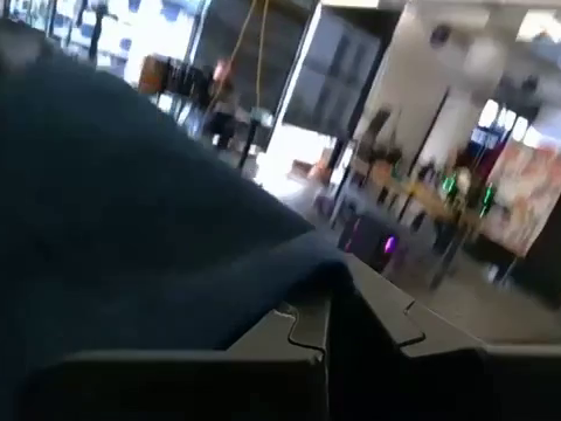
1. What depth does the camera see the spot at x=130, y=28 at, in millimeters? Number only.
3944
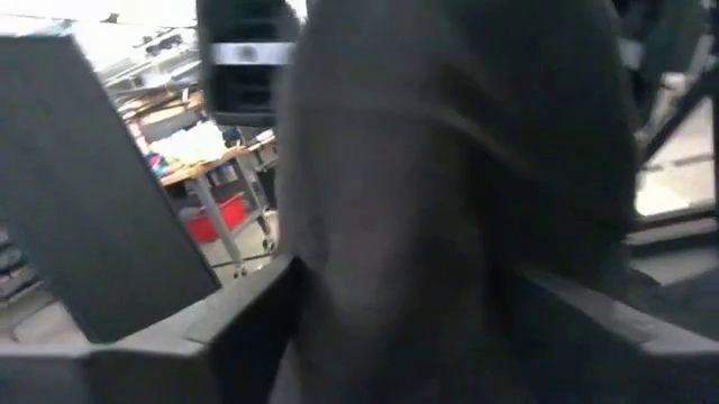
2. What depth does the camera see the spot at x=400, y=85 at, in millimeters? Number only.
84
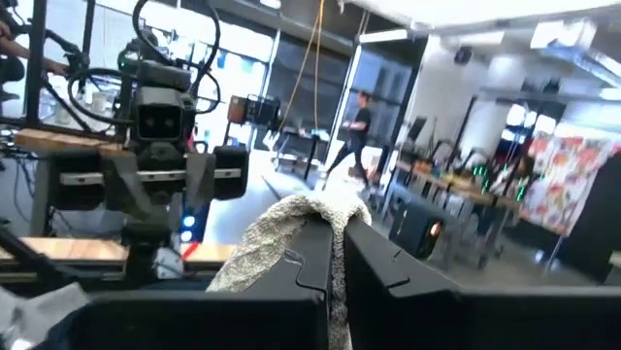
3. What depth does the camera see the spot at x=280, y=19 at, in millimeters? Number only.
4409
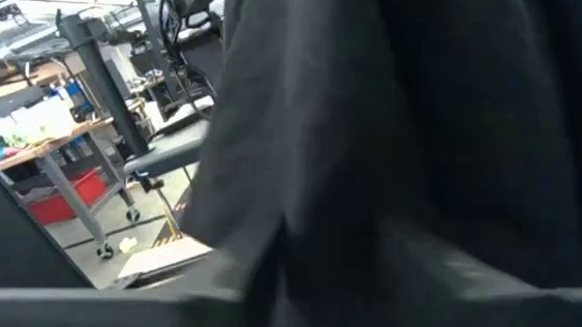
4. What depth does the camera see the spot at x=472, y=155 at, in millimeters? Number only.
110
